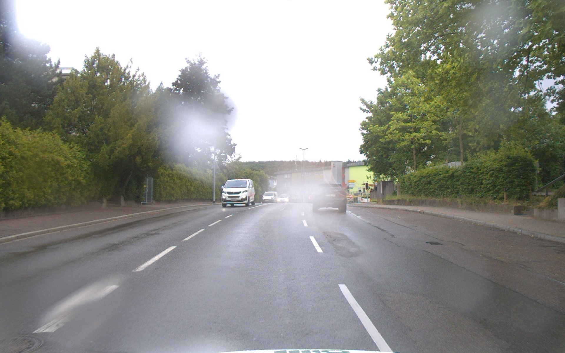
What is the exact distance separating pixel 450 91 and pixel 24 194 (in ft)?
54.2

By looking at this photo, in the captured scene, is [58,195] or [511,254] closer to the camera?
[511,254]

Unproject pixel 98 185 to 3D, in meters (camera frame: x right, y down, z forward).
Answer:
(-10.02, 0.58, 25.26)

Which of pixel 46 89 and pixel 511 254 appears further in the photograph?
pixel 46 89

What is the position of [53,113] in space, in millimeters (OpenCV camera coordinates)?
(-11405, -2795, 23214)

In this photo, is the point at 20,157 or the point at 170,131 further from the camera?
the point at 170,131

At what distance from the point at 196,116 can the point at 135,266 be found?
138ft

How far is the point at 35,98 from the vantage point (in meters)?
23.7

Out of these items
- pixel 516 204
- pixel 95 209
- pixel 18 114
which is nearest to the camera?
pixel 516 204

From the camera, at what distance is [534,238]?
1314 centimetres

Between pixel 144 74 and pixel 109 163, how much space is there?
622 cm

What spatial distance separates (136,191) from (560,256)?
1029 inches

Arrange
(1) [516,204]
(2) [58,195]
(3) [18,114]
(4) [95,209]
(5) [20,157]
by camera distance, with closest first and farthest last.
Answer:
(5) [20,157], (1) [516,204], (2) [58,195], (3) [18,114], (4) [95,209]

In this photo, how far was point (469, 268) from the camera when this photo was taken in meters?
8.69

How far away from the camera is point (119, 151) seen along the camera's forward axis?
924 inches

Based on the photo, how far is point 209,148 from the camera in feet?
169

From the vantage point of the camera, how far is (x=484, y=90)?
18916 mm

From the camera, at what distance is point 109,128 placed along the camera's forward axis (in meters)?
24.5

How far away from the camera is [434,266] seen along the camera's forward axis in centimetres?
862

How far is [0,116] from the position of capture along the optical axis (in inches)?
820

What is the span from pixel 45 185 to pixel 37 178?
620 millimetres

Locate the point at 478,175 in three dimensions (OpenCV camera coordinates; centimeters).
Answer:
(947, 7, 2351)

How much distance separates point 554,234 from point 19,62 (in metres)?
23.7
